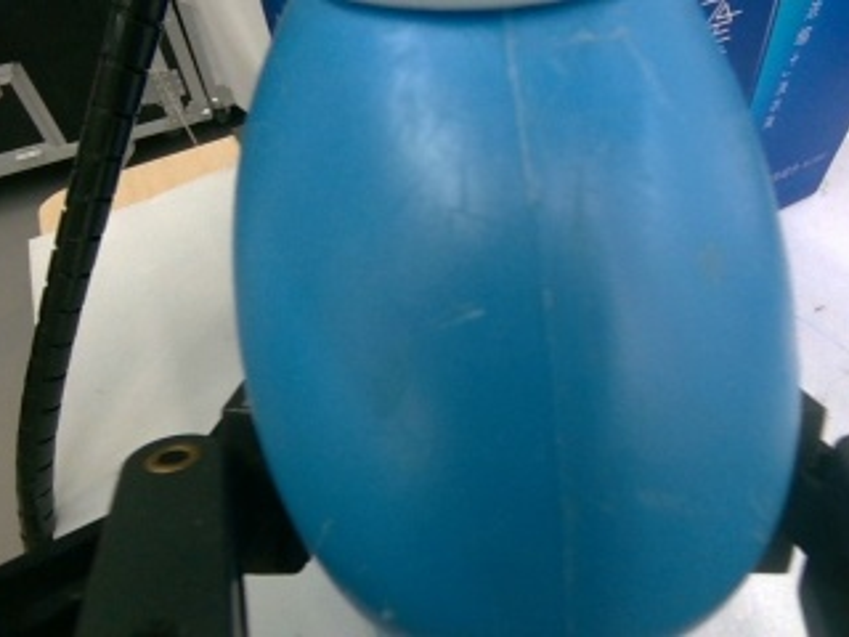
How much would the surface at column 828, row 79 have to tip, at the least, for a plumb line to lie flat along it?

roughly 2°

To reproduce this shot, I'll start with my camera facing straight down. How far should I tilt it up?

roughly 44°

